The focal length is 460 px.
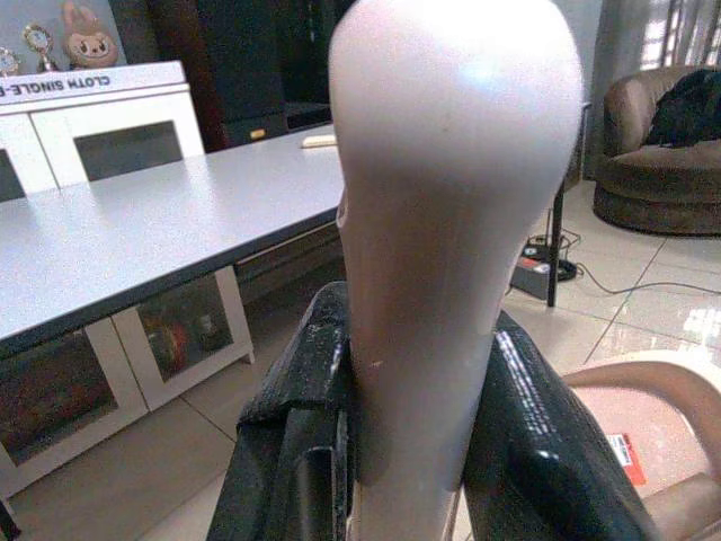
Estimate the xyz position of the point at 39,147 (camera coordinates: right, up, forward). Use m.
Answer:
(-0.651, 0.249, 0.921)

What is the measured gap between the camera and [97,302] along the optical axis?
43.2cm

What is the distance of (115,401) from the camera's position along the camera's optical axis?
1.126 metres

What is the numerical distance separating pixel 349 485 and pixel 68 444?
1253 mm

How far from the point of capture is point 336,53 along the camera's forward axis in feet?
0.212

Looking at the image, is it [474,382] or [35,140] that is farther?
[35,140]

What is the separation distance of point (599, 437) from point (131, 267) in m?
0.522

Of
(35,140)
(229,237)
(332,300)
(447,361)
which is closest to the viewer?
(447,361)

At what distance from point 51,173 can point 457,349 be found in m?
1.120

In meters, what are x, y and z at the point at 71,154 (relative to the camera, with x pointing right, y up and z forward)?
(-0.613, 0.243, 0.961)

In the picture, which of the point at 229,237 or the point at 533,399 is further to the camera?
the point at 229,237

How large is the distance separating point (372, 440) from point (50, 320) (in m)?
0.437

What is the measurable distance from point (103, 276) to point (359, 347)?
1.650 feet

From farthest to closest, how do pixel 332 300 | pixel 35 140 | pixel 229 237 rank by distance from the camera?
pixel 35 140 > pixel 229 237 > pixel 332 300

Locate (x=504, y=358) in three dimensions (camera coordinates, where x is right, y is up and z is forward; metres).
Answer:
(0.021, -0.013, 0.069)

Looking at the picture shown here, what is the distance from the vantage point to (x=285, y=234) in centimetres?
57.4

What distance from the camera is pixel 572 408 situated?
2.43 inches

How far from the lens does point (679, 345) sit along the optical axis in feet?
4.023

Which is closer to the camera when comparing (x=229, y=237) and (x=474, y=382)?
(x=474, y=382)

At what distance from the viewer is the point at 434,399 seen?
0.064 metres

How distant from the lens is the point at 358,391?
0.226 feet

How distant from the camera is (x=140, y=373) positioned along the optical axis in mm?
1149

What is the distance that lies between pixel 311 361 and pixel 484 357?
2.5cm
